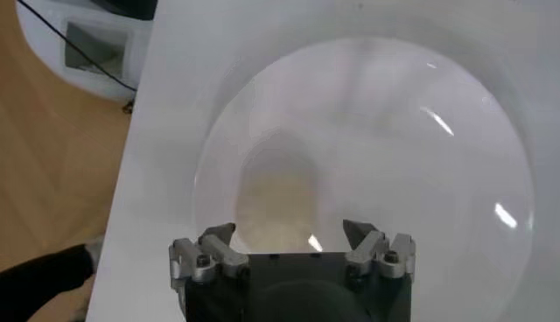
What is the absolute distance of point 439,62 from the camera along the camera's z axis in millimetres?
265

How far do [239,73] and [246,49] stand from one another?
0.083 ft

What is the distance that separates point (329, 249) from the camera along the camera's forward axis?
0.943 ft

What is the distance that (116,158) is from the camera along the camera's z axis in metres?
1.042

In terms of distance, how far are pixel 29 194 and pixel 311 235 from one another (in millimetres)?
1231

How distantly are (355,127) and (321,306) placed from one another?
0.656 feet

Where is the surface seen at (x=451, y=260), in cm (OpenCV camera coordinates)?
(16.6, 9.5, 28.5)

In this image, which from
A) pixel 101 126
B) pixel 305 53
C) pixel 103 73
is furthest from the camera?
pixel 101 126

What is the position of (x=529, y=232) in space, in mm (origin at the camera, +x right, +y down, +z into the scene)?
(235, 65, 274)

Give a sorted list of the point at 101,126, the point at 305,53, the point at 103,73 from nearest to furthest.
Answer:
1. the point at 305,53
2. the point at 103,73
3. the point at 101,126

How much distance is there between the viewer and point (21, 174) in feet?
3.459

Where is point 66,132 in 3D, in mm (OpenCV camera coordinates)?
(-786, -115, 1041)

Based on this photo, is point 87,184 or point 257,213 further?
point 87,184

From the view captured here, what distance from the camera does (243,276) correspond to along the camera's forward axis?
0.470ft

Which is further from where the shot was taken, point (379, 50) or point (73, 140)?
point (73, 140)

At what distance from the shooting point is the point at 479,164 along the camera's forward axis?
277 millimetres

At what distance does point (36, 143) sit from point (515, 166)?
136.3 cm

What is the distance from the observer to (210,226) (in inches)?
11.03

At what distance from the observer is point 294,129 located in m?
0.281

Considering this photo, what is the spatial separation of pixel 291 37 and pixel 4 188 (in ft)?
4.287

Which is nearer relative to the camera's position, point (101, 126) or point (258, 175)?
point (258, 175)

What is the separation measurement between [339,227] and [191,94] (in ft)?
0.646

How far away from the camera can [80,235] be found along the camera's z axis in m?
1.050
